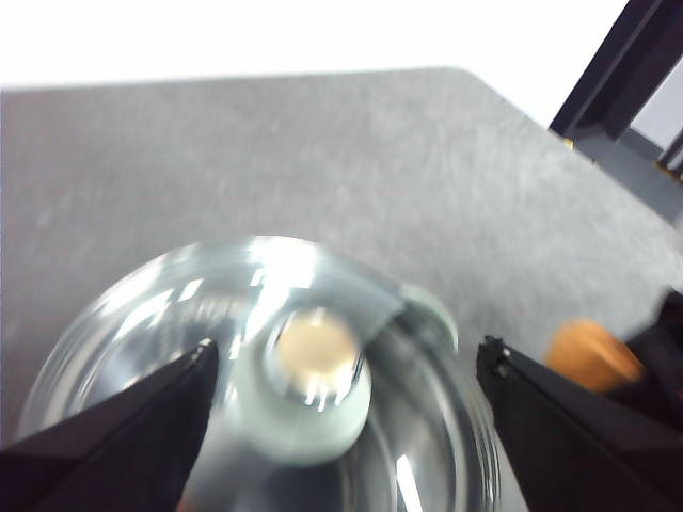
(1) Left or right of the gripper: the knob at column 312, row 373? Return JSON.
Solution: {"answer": "left"}
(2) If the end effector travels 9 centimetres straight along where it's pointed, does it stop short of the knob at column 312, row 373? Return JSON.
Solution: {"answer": false}
